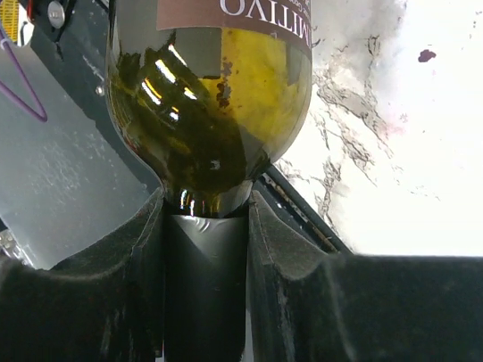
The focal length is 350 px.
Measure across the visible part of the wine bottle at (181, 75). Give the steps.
Real size: about 6.6 cm
Edge pixels: (107, 75), (310, 75)
Size in pixels = 310 - 107 = 203 px
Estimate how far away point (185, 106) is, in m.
0.099
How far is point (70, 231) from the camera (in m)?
0.535
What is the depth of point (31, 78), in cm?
47.0
